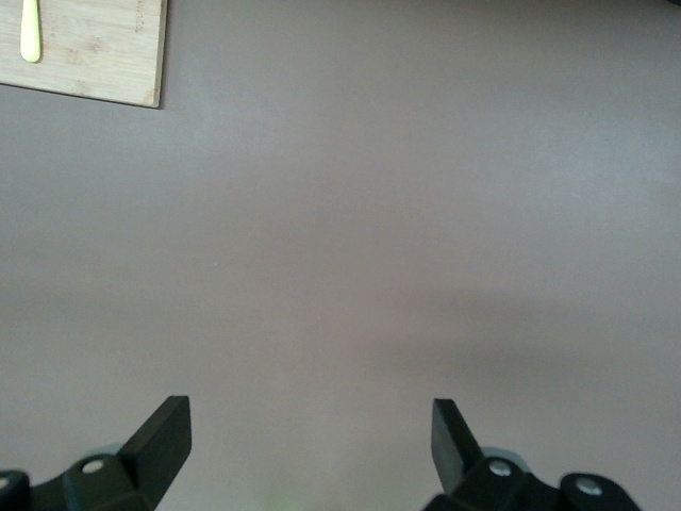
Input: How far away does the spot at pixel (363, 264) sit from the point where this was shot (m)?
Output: 0.592 metres
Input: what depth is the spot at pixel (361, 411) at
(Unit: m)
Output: 0.632 metres
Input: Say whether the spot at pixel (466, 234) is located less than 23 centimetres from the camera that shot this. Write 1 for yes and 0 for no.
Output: 0
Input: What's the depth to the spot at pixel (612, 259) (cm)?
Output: 59.2 centimetres
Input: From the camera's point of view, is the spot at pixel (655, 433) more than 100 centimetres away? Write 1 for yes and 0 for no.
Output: 0
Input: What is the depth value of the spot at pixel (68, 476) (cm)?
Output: 10.3 centimetres
